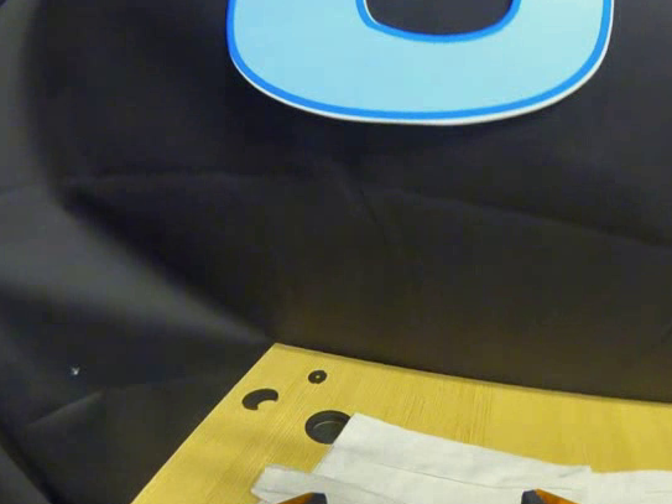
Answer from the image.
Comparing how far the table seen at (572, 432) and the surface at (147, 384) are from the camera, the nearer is the table seen at (572, 432).
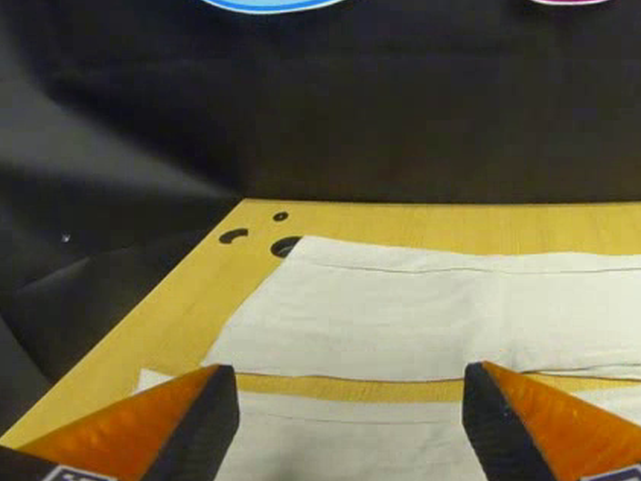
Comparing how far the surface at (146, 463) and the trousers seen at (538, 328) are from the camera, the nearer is the surface at (146, 463).
